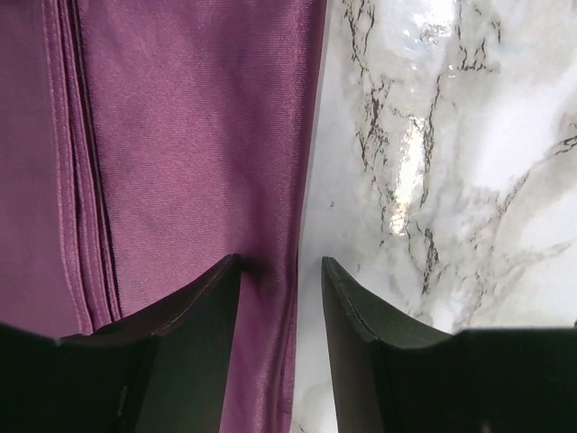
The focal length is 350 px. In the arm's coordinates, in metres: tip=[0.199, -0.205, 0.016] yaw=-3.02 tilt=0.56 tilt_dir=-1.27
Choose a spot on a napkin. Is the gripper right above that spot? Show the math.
Napkin: pixel (180, 134)
Spot straight below the gripper: (276, 262)
Gap right in the picture ~ -0.037 m
Gap up in the picture ~ 0.053 m
Picture right, in the arm's axes = (cos(yaw), sin(yaw)) = (cos(-3.02), sin(-3.02)) = (-0.993, -0.121)
Picture up, in the arm's axes = (-sin(yaw), cos(yaw)) = (0.121, -0.993)
Move = gap right * picture right + gap up * picture up = -0.037 * (-0.993, -0.121) + 0.053 * (0.121, -0.993) = (0.043, -0.048) m
Goal = tip + move = (0.199, -0.205) + (0.043, -0.048) = (0.242, -0.253) m
Distance to move = sqrt(0.043**2 + (-0.048)**2) = 0.064 m
Lined up (within 0.02 m)? 0.064 >= 0.02, so no
